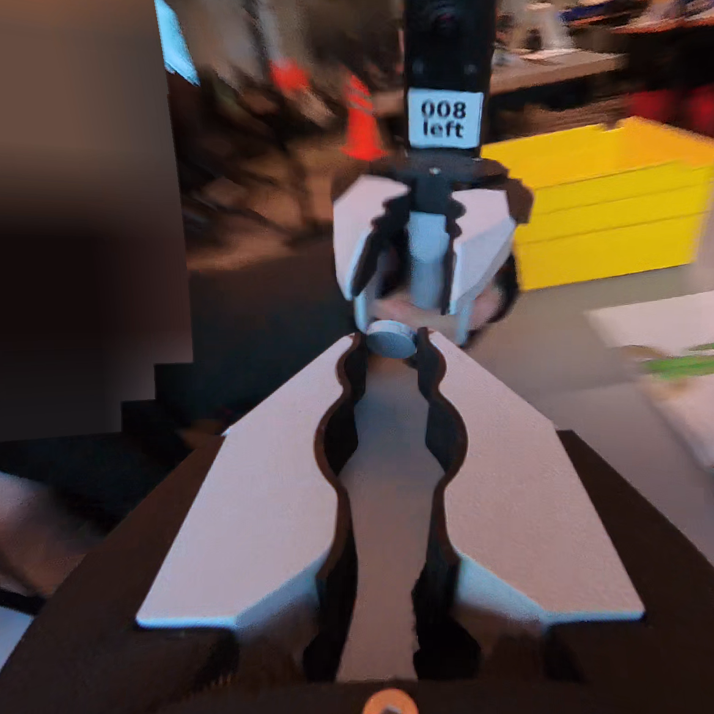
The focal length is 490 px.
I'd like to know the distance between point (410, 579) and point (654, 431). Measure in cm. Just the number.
17.4
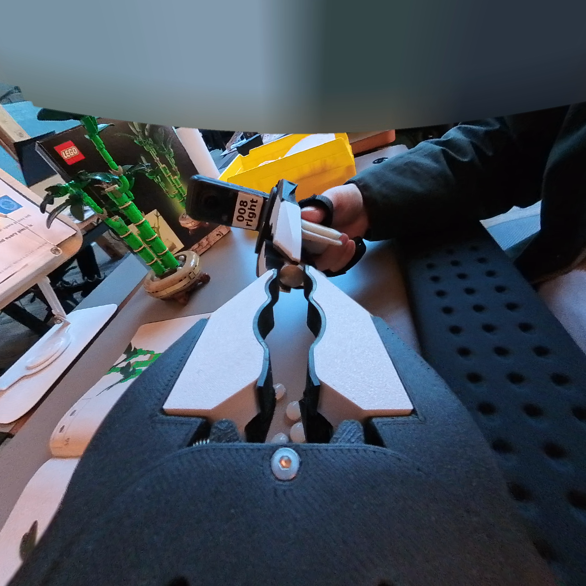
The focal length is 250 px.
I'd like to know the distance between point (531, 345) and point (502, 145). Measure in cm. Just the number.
23.1
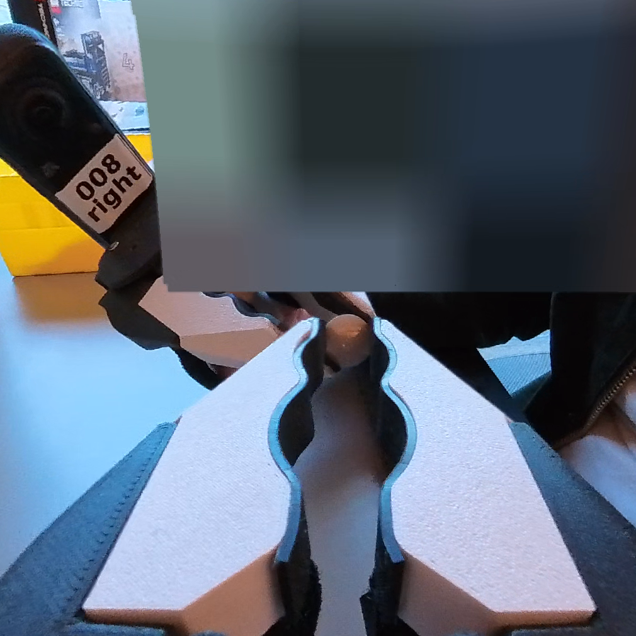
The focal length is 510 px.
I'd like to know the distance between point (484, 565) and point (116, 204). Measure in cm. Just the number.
24.0
